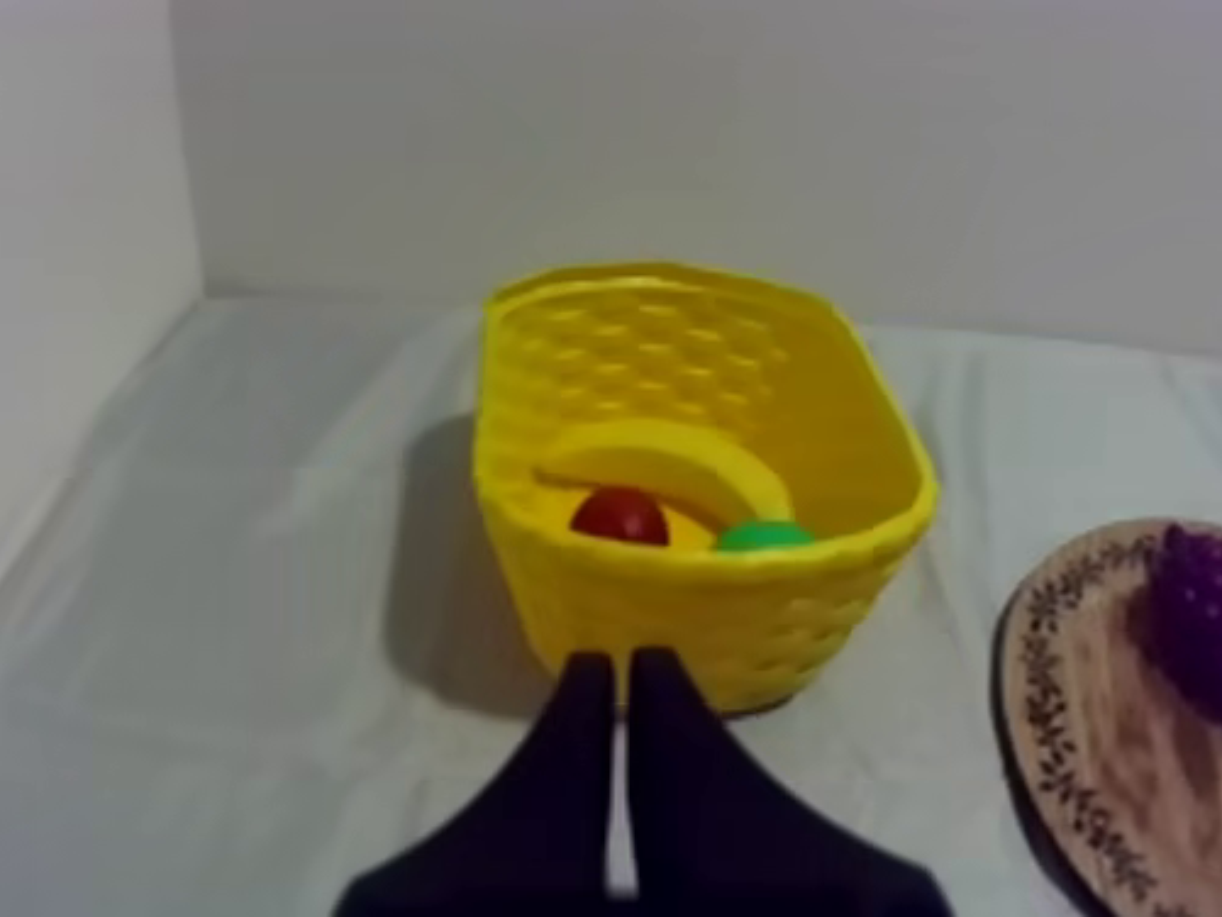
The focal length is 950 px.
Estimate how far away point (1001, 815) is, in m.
0.363
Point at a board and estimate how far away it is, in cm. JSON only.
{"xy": [1135, 791], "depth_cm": 35.9}
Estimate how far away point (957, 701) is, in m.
0.416
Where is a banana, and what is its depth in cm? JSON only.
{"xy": [664, 459], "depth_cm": 51.5}
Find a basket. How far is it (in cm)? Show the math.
Position in the image: (684, 610)
Edge pixels: (475, 471), (935, 506)
Size in the image = sqrt((935 - 475)^2 + (506 - 471)^2) = 461 px
Physical size ≈ 18.4 cm
Depth = focal length * physical size / size in the image = 950 * 18.4 / 461 = 37.9 cm
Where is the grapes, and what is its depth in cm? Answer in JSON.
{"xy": [1220, 623], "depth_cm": 40.0}
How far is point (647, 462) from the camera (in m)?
0.516
